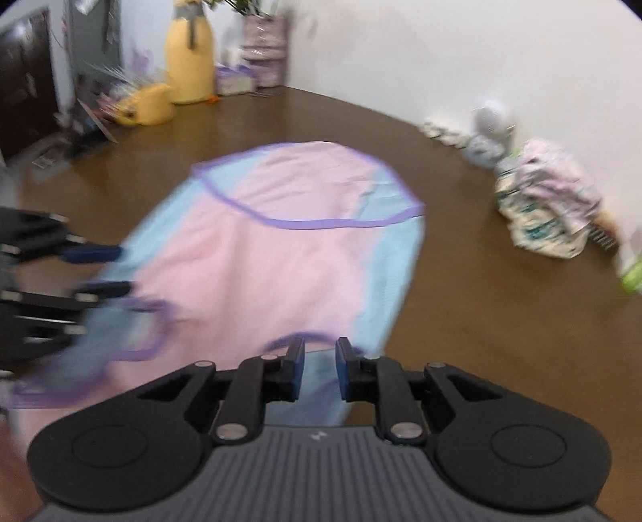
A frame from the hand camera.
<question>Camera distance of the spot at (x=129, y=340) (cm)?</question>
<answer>approx. 20.8cm</answer>
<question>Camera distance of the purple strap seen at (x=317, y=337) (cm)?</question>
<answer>approx. 22.7cm</answer>
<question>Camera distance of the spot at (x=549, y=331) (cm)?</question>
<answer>approx. 24.7cm</answer>
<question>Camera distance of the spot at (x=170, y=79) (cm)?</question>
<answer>approx. 62.2cm</answer>
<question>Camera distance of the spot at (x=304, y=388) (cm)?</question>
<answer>approx. 19.8cm</answer>
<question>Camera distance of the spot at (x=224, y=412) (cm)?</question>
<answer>approx. 6.7cm</answer>
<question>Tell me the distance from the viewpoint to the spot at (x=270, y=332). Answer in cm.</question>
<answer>approx. 22.7cm</answer>
